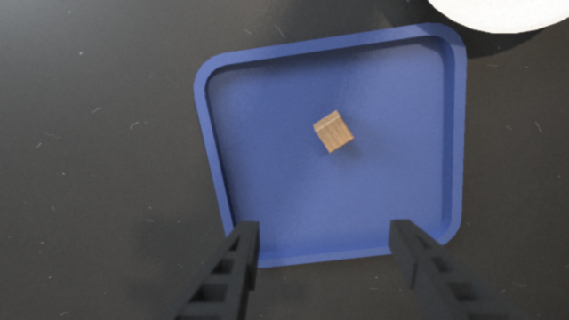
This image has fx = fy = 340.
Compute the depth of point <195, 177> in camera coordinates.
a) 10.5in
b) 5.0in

a

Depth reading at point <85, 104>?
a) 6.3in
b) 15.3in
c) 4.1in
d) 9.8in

d

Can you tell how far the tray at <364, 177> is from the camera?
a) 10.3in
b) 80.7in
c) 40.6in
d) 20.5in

a

